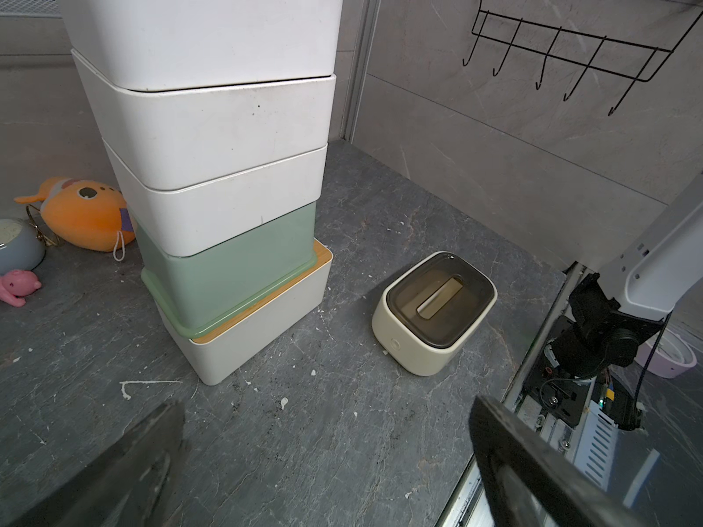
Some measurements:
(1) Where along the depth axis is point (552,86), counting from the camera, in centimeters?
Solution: About 62.2 centimeters
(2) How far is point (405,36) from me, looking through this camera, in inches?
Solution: About 30.3 inches
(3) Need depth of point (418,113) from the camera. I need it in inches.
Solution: About 32.7 inches
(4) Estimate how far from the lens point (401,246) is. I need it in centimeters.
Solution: About 62.7 centimeters
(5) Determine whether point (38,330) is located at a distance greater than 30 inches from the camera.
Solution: Nope
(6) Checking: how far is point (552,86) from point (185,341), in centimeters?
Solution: About 78.5 centimeters
